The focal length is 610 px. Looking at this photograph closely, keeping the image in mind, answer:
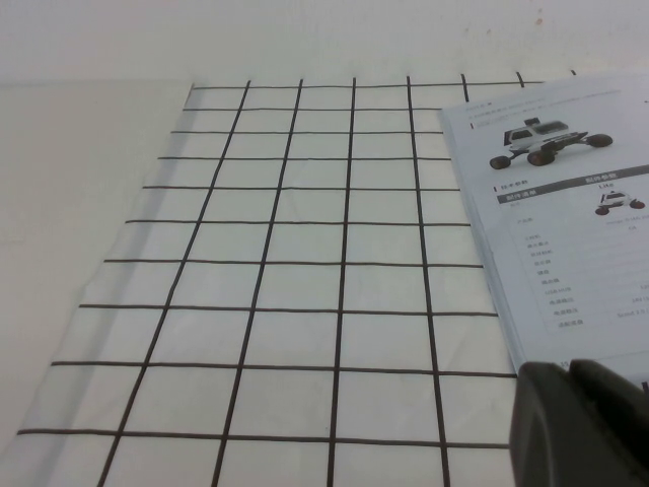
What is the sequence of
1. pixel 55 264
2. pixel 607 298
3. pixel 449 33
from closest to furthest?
pixel 607 298, pixel 55 264, pixel 449 33

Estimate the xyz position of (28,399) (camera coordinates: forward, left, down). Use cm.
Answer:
(29.9, 14.1, 7.2)

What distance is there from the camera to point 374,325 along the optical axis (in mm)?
324

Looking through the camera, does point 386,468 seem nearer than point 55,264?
Yes

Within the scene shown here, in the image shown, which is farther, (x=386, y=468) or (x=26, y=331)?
(x=26, y=331)

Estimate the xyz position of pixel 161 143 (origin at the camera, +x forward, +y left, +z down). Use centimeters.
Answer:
(48.0, 12.4, -8.4)

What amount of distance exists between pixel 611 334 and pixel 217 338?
0.196 meters

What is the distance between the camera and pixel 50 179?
1.472 feet

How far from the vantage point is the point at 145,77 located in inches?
22.10

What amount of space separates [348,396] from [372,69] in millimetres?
353

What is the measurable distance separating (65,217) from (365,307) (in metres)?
0.217

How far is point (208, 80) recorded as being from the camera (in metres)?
0.560

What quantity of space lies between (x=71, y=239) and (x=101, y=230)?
0.062 feet

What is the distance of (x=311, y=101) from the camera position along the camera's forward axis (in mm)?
523

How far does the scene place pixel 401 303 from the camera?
1.098 feet

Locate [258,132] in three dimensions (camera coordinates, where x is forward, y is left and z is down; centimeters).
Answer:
(48.7, 5.0, -9.5)

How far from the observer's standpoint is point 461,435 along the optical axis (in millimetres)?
271

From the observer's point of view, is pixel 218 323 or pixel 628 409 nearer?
pixel 628 409

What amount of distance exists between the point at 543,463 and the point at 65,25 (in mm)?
557

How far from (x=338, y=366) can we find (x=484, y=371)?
7.1 cm

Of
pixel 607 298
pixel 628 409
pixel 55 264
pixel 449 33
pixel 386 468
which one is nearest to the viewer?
pixel 628 409

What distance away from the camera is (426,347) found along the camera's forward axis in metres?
0.310

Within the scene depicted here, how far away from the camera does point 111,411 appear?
291 mm
